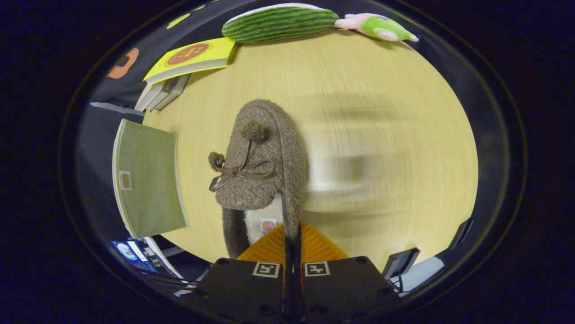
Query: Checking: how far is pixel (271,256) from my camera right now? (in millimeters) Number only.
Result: 85
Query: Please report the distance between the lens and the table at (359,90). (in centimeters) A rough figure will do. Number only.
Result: 19
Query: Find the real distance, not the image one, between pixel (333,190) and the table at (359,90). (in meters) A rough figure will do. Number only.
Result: 0.18
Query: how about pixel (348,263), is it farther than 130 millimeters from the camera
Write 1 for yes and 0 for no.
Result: 0
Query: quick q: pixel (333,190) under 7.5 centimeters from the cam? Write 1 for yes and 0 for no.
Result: 0
